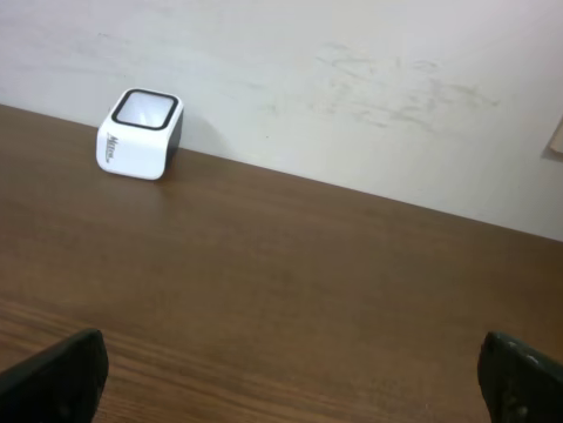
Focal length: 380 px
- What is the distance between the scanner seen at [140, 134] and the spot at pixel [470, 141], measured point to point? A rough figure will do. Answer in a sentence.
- The scanner seen at [140, 134] and the spot at pixel [470, 141] sit about 48 centimetres from each other.
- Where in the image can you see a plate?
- I'd need a view that shows the plate, and this one doesn't.
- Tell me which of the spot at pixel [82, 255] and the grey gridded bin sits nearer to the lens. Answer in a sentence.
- There isn't a grey gridded bin in this view.
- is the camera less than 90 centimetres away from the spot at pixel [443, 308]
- Yes.
